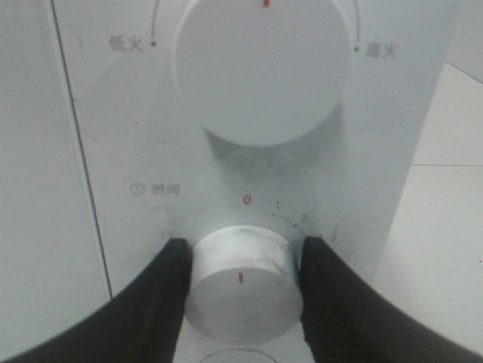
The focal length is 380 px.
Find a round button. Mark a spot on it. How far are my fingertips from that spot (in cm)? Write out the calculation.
Where the fingertips would meet: pixel (242, 265), depth ≈ 12.0 cm
Round button: pixel (260, 71), depth ≈ 7.7 cm
Forward = object depth − fingertip depth = 7.7 − 12.0 = -4.3 cm
Right of the fingertips ≈ 0.4 cm
Down from the fingertips ≈ -5.1 cm
Total distance = √(forward² + right² + down²) = √((-4.3)² + 0.4² + (-5.1)²) = 6.7 cm
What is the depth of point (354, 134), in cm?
10.4
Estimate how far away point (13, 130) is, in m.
0.101
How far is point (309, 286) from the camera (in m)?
0.106
